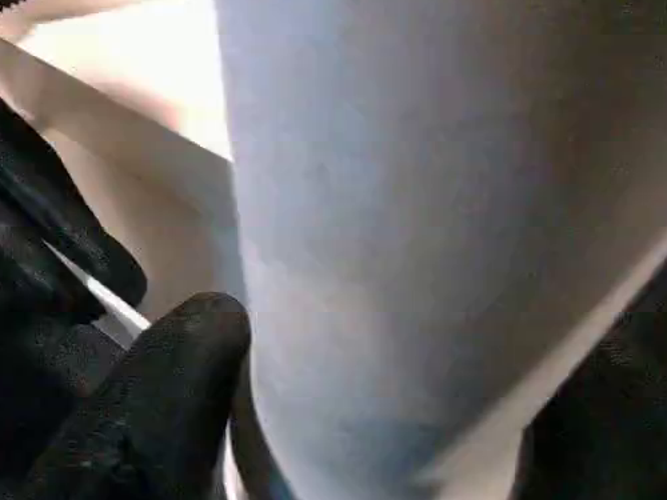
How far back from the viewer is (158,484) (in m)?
0.061

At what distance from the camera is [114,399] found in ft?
0.218

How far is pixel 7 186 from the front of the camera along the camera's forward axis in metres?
0.168

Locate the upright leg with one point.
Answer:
[439, 216]

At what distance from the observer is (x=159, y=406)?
6.7 centimetres

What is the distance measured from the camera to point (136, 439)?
63mm

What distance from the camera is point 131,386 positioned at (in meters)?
0.068

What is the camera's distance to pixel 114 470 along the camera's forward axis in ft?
0.193
